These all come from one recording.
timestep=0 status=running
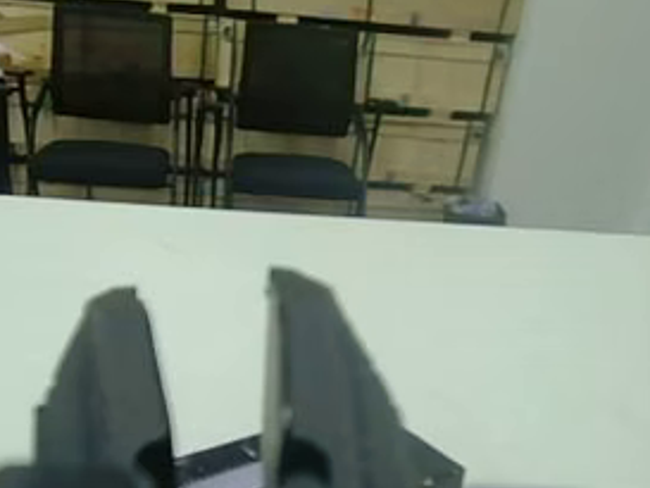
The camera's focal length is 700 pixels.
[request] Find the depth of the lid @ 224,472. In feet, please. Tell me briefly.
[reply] 0.7 feet.
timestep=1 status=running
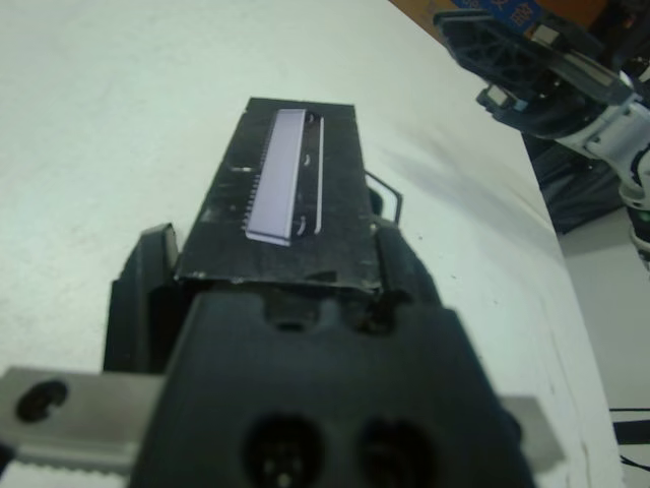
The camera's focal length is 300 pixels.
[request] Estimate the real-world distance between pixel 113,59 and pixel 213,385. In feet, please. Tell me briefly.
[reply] About 0.6 feet apart.
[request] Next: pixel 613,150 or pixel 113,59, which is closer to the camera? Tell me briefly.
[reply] Pixel 113,59.
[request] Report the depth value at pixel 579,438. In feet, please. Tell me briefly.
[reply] 0.6 feet, roughly.
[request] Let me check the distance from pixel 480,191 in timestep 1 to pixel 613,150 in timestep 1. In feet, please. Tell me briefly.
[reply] Around 0.3 feet, point to point.
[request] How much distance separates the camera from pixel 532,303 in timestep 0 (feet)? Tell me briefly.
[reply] About 1.6 feet from the camera.
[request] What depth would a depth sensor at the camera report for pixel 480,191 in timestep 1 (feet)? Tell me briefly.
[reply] 1.0 feet, roughly.
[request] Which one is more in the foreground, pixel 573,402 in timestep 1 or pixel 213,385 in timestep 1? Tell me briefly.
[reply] The closer one is pixel 213,385 in timestep 1.
